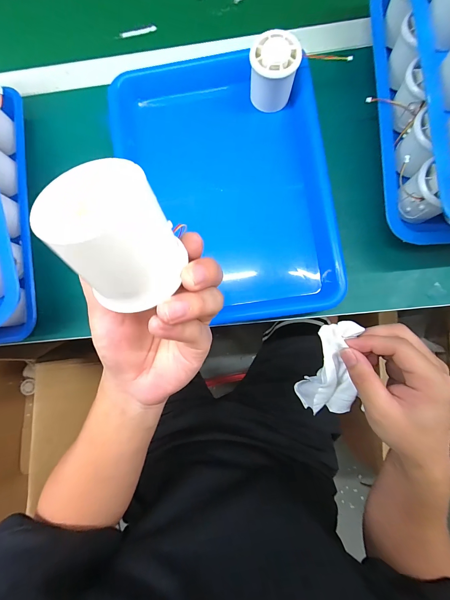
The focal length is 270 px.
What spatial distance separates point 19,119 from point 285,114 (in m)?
0.348

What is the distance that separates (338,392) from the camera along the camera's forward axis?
0.896 ft

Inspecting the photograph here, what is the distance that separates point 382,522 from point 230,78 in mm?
557

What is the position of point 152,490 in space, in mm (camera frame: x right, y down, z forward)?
(-107, 280, 390)

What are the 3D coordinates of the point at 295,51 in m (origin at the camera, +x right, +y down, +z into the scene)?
(0.079, -0.278, 0.296)

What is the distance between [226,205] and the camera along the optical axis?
0.404m

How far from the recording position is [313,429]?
1.583 feet

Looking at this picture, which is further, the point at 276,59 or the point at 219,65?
the point at 219,65

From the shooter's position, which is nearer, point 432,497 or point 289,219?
point 432,497

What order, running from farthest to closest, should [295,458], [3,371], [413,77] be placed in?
[3,371] > [295,458] > [413,77]

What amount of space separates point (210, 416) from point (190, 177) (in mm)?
407

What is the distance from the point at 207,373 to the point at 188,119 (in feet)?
2.823

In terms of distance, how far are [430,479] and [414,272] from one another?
0.213 meters

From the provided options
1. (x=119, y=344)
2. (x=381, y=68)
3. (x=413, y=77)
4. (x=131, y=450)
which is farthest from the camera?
(x=381, y=68)

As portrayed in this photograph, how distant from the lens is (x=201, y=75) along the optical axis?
34.3 centimetres

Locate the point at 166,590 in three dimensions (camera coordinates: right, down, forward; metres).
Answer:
(-0.048, 0.235, 0.215)

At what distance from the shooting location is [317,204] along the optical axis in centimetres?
31.9

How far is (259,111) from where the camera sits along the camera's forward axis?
34.5 centimetres

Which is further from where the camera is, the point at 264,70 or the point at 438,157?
the point at 264,70

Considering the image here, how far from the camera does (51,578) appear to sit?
0.213 m

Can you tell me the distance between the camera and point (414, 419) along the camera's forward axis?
218 mm

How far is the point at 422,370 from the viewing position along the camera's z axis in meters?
0.213

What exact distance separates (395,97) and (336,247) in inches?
7.70
